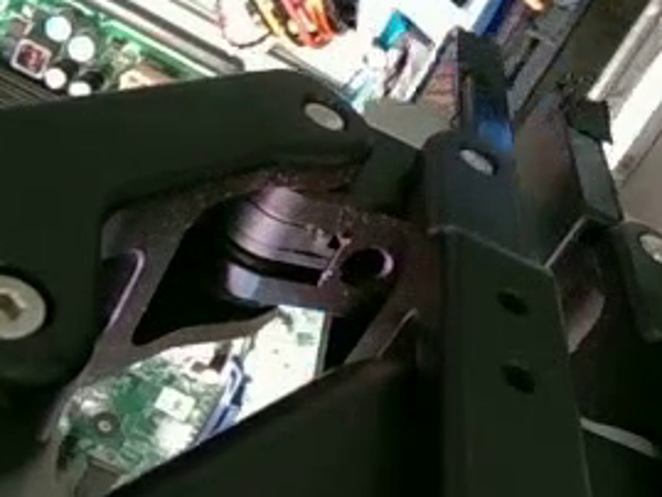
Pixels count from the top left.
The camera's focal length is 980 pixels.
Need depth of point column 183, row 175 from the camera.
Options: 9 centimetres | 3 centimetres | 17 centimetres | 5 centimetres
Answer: 9 centimetres
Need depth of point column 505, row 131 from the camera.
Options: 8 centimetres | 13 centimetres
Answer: 13 centimetres
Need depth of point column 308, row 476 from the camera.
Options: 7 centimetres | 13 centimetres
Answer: 7 centimetres
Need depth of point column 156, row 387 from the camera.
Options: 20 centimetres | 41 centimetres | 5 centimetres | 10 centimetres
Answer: 41 centimetres
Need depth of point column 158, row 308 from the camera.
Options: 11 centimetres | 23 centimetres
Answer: 11 centimetres
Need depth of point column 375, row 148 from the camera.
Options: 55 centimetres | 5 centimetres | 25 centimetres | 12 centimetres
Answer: 12 centimetres
